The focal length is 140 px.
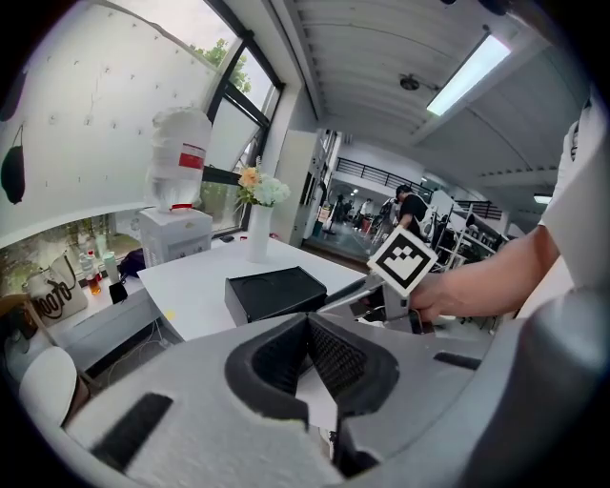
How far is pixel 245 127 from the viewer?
1.404 meters

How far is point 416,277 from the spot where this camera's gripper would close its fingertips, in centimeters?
12.8

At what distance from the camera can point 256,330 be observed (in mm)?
80

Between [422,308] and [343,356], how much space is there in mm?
167

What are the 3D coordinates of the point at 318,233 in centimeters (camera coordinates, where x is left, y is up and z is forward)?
(-33.4, 22.5, 352.2)

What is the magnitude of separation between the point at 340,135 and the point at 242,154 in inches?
160.93

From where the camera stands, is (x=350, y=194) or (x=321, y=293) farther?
(x=350, y=194)

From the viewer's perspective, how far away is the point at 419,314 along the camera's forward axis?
0.163 meters

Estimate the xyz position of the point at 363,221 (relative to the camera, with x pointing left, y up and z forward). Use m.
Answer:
(-1.968, 0.727, 4.629)

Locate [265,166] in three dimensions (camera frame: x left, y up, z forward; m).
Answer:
(0.537, 1.037, 1.769)

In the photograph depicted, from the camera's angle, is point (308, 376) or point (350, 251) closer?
point (308, 376)

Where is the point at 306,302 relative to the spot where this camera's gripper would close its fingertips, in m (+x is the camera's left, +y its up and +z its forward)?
(0.005, -0.098, 0.239)

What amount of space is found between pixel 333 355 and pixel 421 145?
11.987ft

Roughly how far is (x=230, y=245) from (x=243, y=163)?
1.669 m

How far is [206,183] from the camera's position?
1.362 m

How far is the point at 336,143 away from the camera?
416.3 centimetres

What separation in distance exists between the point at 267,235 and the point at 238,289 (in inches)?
12.08

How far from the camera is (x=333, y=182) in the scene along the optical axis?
458.3 cm

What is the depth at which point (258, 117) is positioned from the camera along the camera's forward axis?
139.4cm

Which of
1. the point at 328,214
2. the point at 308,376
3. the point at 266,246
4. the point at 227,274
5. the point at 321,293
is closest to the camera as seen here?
the point at 308,376

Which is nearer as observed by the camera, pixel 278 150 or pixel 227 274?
pixel 227 274

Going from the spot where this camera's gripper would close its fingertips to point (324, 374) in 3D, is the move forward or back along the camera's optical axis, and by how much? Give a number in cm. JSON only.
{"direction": "back", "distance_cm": 3.1}

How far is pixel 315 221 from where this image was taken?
137.16 inches

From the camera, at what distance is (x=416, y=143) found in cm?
203.7

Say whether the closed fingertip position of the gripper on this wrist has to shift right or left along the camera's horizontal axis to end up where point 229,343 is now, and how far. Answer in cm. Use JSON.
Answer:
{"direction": "left", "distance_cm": 4.9}

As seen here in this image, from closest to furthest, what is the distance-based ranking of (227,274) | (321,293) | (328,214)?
1. (321,293)
2. (227,274)
3. (328,214)

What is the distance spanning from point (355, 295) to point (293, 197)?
5.689 ft
